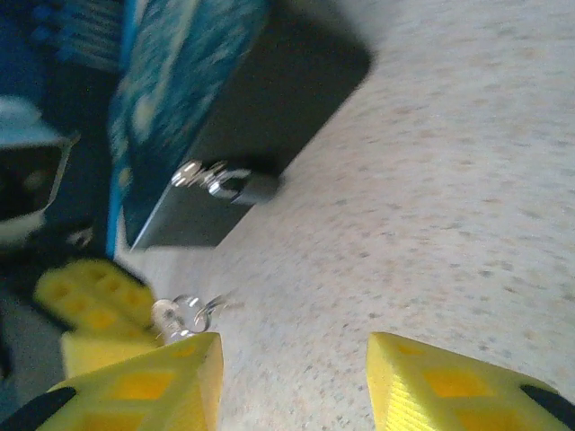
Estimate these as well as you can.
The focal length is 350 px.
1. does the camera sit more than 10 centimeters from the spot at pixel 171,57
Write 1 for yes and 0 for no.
1
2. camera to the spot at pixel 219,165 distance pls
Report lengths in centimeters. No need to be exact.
24 centimeters
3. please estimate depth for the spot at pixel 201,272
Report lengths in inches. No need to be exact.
15 inches
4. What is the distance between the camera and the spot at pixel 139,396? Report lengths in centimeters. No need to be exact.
7 centimeters
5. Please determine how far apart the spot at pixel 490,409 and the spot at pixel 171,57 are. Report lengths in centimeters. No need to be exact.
27 centimeters
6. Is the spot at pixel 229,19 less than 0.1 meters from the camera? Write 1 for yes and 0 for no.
0
